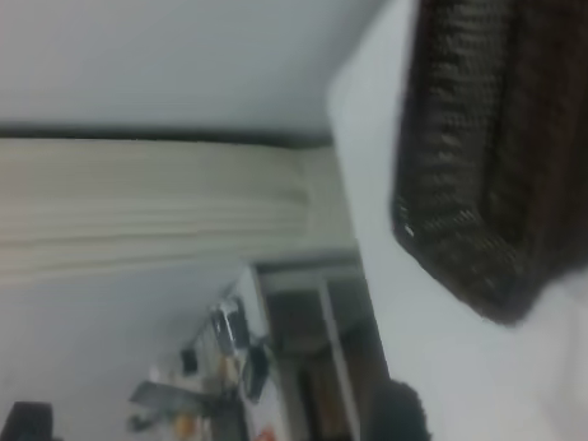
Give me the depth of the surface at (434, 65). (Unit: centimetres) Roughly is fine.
about 60 cm
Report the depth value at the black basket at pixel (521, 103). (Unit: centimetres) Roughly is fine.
about 59 cm
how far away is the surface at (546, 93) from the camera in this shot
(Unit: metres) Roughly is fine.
about 0.56 m
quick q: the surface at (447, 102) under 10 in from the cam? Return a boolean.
false
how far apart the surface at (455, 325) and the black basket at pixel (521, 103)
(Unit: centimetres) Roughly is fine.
about 23 cm
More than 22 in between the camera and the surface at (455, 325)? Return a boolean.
true
